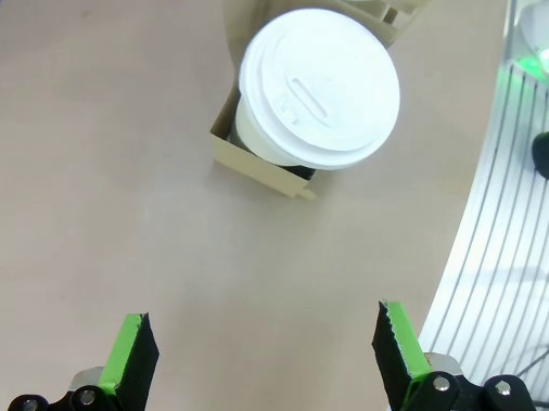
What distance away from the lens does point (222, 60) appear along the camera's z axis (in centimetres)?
37.8

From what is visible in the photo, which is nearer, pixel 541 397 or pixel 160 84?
pixel 160 84

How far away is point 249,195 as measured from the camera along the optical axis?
1.205 ft

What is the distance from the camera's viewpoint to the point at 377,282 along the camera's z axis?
373 mm

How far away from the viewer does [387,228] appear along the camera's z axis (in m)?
0.380

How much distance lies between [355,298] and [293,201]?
112mm

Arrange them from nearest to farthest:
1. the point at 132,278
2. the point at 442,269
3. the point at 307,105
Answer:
1. the point at 307,105
2. the point at 132,278
3. the point at 442,269

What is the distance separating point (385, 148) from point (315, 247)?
0.125 m

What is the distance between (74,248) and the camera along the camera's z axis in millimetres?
345

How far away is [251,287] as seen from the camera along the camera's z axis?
359 mm

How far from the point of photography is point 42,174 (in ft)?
1.140

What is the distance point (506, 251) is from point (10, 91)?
0.740 meters

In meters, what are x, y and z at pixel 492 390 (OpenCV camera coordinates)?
(0.061, 0.051, 0.089)

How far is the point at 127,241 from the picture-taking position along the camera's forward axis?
351 mm

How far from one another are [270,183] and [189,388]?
0.210 m

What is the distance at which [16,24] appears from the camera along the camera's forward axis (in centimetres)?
35.6

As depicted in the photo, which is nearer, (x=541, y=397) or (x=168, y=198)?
(x=168, y=198)

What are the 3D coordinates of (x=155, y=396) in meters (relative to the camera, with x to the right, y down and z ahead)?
(-0.114, 0.185, 0.339)

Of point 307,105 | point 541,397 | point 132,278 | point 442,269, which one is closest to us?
point 307,105

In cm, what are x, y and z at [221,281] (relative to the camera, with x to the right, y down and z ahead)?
(-4.8, 7.0, 35.7)

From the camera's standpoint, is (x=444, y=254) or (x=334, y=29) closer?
(x=334, y=29)

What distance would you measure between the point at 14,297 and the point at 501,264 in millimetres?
685

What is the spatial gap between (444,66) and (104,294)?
1.442 feet
